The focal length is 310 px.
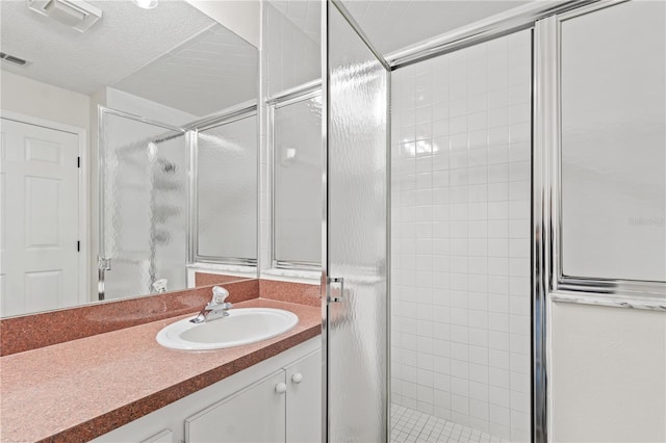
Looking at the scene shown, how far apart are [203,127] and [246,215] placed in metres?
0.51

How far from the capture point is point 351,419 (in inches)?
38.9

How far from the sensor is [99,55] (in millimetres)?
1155

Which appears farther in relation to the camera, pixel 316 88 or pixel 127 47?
pixel 316 88

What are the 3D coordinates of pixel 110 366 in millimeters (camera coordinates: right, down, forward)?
(-603, 394, 851)

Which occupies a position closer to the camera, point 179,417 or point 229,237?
point 179,417

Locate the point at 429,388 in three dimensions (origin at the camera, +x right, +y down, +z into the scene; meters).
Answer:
(0.64, 1.11, 2.07)

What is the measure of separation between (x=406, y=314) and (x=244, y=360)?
150 centimetres

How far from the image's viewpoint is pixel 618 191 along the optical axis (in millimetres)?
1158

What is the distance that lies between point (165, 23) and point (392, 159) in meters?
1.53

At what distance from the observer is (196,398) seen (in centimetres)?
83

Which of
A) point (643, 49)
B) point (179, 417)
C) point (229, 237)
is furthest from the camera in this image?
point (229, 237)

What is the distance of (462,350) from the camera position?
1.98m

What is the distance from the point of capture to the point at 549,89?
120 cm

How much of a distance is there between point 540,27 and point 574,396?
1.40 m

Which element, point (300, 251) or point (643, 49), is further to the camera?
point (300, 251)

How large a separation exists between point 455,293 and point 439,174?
0.79 m

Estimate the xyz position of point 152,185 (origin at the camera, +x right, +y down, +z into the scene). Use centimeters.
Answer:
(-77, -15, 134)

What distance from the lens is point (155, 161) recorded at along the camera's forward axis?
4.45 ft

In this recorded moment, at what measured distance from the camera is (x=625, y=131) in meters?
1.15

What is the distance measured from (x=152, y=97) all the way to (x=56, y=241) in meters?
0.70

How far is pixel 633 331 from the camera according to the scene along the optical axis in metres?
1.11

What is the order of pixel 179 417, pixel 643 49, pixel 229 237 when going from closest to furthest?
pixel 179 417 → pixel 643 49 → pixel 229 237
